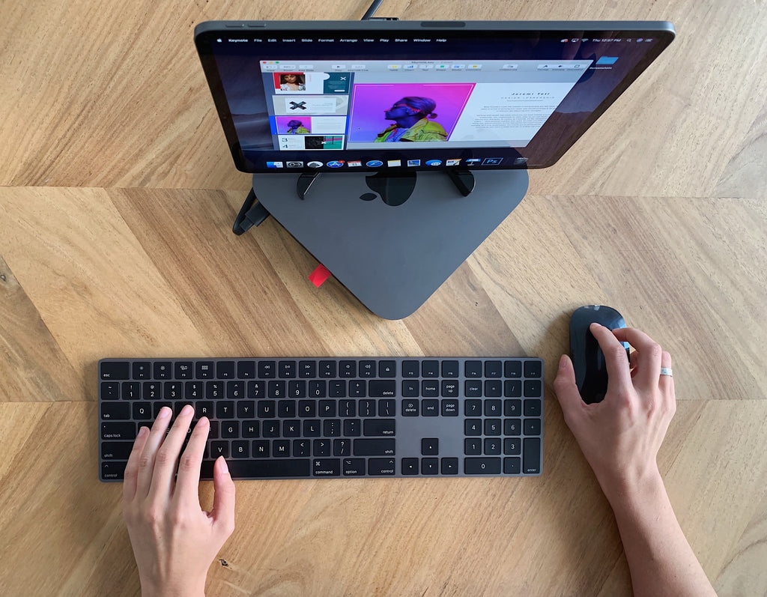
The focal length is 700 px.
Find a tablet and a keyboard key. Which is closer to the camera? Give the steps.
Tablet: pixel (417, 90), depth: about 50.1 cm
Keyboard key: pixel (261, 468), depth: about 64.0 cm
Depths: 50.1 < 64.0
Closer: tablet
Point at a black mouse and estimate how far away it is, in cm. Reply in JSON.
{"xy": [592, 350], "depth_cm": 67.0}
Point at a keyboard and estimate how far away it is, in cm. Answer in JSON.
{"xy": [334, 416], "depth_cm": 65.0}
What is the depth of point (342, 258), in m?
0.639
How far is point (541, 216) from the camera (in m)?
0.680
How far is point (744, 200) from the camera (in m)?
0.690
